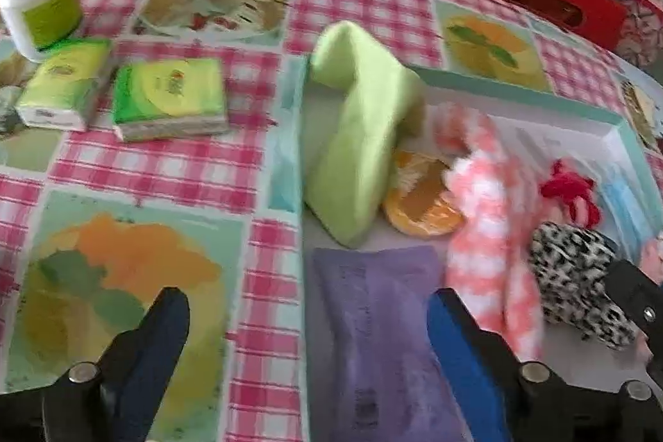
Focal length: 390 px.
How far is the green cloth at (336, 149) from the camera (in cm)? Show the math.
Actual size ≈ 8.6 cm
Edges: (310, 207), (384, 46)
Size in the image = √((384 - 310)² + (207 - 46)²) = 177 px
Depth = focal length · actual size / size in the image = 390 · 8.6 / 177 = 18.9 cm
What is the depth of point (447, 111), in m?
0.23
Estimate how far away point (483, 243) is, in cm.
16.1
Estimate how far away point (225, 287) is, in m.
0.18
